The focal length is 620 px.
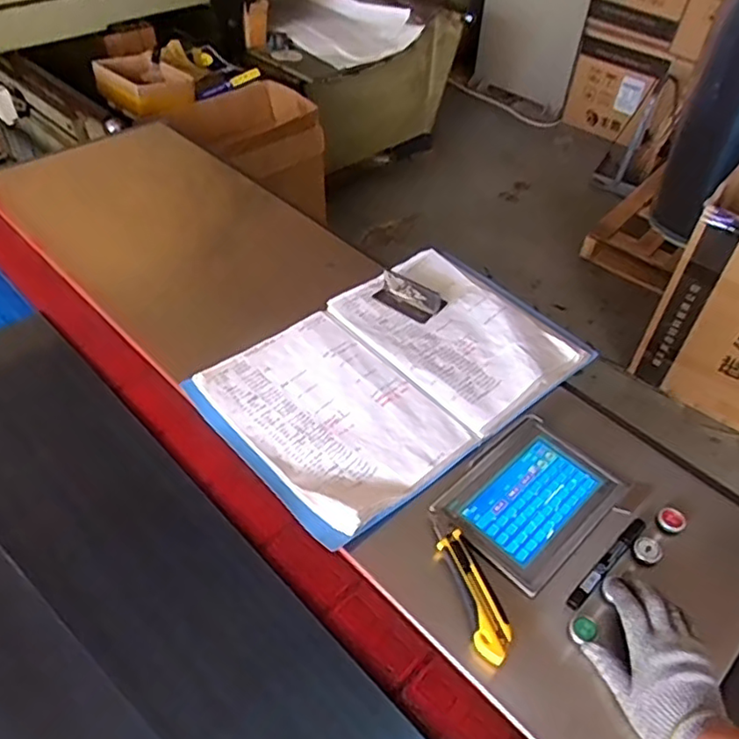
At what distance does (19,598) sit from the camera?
0.609 meters

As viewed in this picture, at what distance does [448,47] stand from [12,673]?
2.061 metres

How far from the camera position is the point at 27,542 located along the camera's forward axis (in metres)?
0.653

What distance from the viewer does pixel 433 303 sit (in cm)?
88.2

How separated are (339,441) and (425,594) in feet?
0.674

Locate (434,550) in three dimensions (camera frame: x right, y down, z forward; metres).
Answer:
(0.068, 0.191, 0.651)

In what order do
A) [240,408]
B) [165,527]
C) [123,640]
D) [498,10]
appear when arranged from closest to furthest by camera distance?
[123,640] < [165,527] < [240,408] < [498,10]

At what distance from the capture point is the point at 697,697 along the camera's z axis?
52.8cm

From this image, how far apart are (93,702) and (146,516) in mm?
191

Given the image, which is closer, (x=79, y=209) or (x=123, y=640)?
(x=123, y=640)

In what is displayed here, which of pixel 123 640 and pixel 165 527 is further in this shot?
pixel 165 527

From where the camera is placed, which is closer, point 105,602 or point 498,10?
point 105,602

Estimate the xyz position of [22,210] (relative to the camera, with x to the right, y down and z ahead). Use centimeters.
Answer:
(-55.4, -25.4, 102.3)

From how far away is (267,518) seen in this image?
67.3 cm

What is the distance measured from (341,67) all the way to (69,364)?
170.1 centimetres

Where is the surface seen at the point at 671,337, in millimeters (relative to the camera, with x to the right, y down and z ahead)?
(909, -95, 1852)

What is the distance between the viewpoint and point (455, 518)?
67.5 centimetres

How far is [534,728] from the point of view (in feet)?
1.799

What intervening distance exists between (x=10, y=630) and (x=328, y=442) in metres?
0.360

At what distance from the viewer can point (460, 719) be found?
21.84 inches

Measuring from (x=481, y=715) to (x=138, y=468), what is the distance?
1.478 ft

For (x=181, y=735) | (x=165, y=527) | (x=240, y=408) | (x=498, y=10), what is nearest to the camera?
(x=181, y=735)

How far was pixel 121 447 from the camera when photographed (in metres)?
0.743
